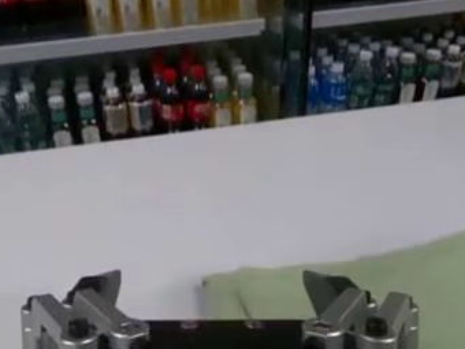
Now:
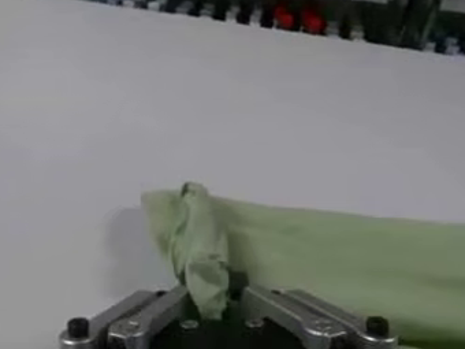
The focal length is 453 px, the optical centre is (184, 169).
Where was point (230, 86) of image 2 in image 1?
[217, 248]
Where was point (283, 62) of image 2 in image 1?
[250, 178]
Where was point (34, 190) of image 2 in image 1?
out of view
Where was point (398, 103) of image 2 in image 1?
[405, 197]
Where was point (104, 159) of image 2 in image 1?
out of view
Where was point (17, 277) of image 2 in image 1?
out of view
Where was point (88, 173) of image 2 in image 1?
out of view
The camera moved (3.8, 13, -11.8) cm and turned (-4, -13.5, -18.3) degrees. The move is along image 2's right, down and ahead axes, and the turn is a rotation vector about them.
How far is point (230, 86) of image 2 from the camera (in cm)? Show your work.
Same point in image 1: (217, 248)
Lens distortion: small
Corrected for the turn = (217, 248) rotated by (4, 13.5, 18.3) degrees = (303, 242)
Shift in y = 242 − 86 = 156 px
Pixels from centre = 242 − 169 = 73 px
Depth = (focal length × move down − pixels from centre × move ahead) ÷ shift = (453 × 13 − 73 × (-11.8)) ÷ 156 = (5889 − (-861.4)) ÷ 156 = 6750.4 ÷ 156 = 43.3 cm
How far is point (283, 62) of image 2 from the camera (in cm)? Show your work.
Same point in image 1: (250, 178)
Lens distortion: small
Corrected for the turn = (250, 178) rotated by (4, 13.5, 18.3) degrees = (362, 186)
Shift in y = 186 − 62 = 124 px
Pixels from centre = 186 − 169 = 17 px
Depth = (focal length × move down − pixels from centre × move ahead) ÷ shift = (453 × 13 − 17 × (-11.8)) ÷ 124 = (5889 − (-200.6)) ÷ 124 = 6089.6 ÷ 124 = 49.1 cm
